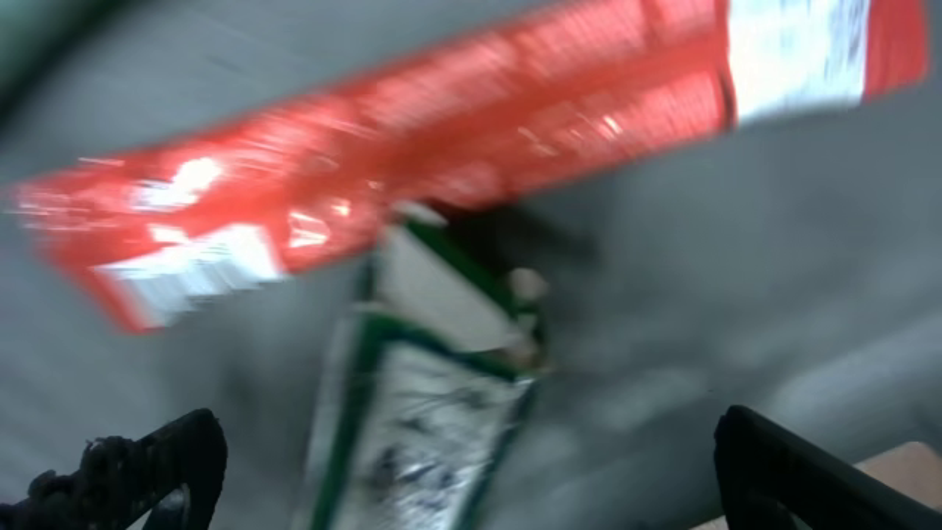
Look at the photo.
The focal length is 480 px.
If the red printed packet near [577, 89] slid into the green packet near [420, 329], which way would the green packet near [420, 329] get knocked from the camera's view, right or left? left
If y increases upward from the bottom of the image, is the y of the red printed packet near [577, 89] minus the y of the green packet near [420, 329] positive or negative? positive
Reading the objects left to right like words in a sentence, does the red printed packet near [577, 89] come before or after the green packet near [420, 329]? after
